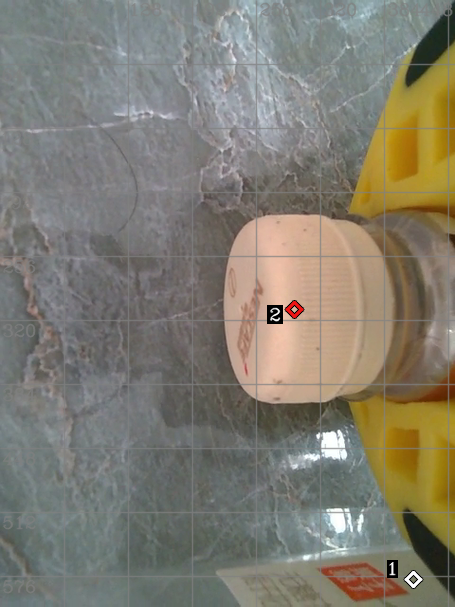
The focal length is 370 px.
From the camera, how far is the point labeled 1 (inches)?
3.0 inches.
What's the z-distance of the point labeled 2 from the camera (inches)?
2.1 inches.
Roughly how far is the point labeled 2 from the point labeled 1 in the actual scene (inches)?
2.6 inches.
